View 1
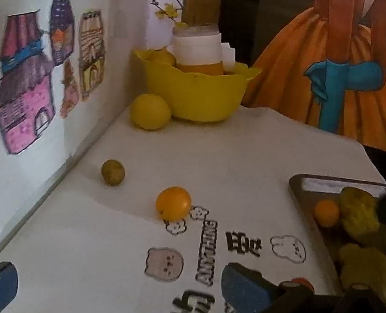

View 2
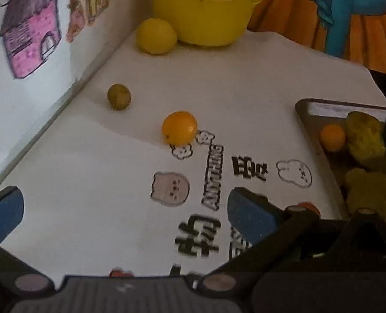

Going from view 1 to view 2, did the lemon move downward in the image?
No.

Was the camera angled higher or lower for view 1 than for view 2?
Higher.

